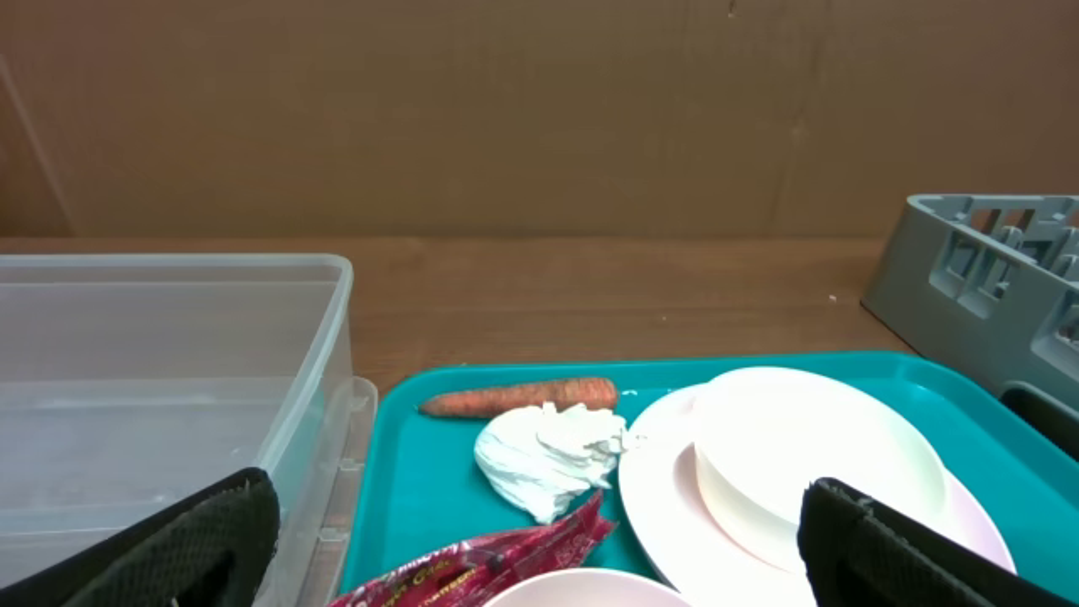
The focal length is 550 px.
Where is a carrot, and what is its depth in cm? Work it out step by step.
Pixel: (477, 403)
Opposite edges: (422, 406), (615, 392)
Size in the image = √((615 - 422)² + (406 - 392)²) = 194 px
Real size ≈ 12.4 cm
Distance = focal length · real size / size in the image = 550 · 12.4 / 194 = 35.2 cm
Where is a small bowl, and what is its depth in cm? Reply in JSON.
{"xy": [590, 580], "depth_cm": 21.2}
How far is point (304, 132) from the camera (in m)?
0.55
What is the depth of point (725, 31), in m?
0.53
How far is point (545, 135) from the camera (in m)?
0.56
